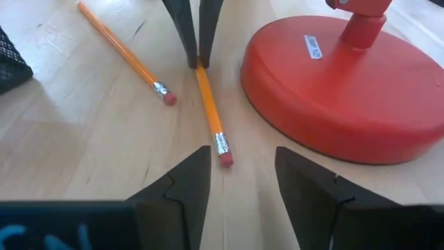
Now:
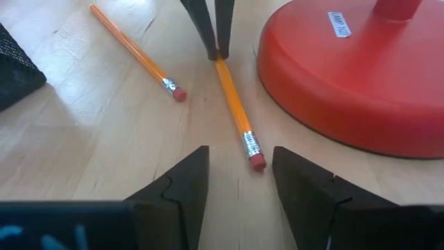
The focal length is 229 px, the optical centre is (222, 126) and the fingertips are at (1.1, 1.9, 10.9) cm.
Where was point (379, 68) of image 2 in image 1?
[344, 88]
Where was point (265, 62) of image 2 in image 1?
[249, 74]
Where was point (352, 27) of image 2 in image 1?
[323, 50]
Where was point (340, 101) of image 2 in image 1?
[313, 114]
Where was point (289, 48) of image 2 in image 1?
[271, 65]
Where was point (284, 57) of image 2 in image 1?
[265, 71]
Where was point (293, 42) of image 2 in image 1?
[274, 59]
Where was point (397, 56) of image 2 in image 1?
[358, 79]
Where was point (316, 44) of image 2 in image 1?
[294, 62]
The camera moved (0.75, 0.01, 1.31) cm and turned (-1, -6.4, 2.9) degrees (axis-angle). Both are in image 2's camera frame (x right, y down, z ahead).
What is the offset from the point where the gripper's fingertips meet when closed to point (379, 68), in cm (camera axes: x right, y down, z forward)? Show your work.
In image 1: (344, 88)
Lens distortion: small
Corrected for the turn = (344, 88) rotated by (1, 6.4, -2.9) degrees = (377, 74)
Shift in y = 74 - 68 = 6 px, too small to triangulate
Depth ≈ 11.5 cm
Right of the camera = (x - centre x) · depth / focal length = (379 - 222) · 11.5 / 229 = 7.9 cm
Down from the camera = (y - centre y) · depth / focal length = (68 - 126) · 11.5 / 229 = -2.9 cm
From the fingertips = (right, down, depth) - fingertips = (7.9, -2.9, 11.5) - (1.1, 1.9, 10.9) = (6.8, -4.8, 0.6) cm
Between the fingers? no
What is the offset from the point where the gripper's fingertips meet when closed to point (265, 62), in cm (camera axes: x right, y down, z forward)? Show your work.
In image 1: (249, 74)
Lens distortion: small
Corrected for the turn = (249, 74) rotated by (1, 6.4, -2.9) degrees = (273, 67)
Shift in x = 273 - 265 = 8 px, too small to triangulate
Depth ≈ 14.0 cm
Right of the camera = (x - centre x) · depth / focal length = (265 - 222) · 14.0 / 229 = 2.6 cm
Down from the camera = (y - centre y) · depth / focal length = (62 - 126) · 14.0 / 229 = -3.9 cm
From the fingertips = (right, down, depth) - fingertips = (2.6, -3.9, 14.0) - (1.1, 1.9, 10.9) = (1.5, -5.8, 3.1) cm
Between the fingers? no
